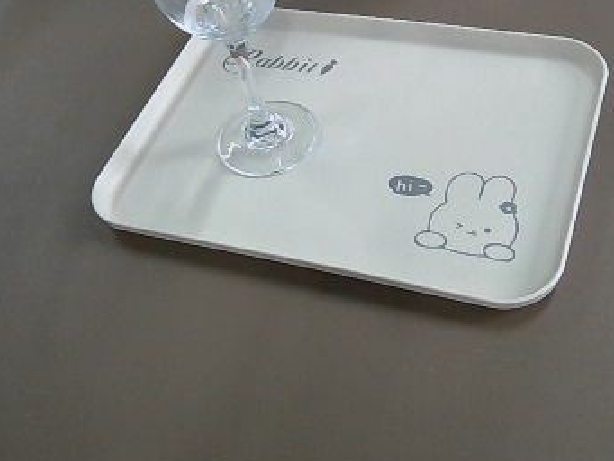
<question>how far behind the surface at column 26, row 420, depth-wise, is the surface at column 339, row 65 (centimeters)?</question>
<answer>The surface at column 339, row 65 is 13.1 cm farther back.</answer>
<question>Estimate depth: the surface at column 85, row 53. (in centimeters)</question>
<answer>Depth: 67.0 cm.</answer>
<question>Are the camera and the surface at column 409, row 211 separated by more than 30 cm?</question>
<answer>Yes.</answer>
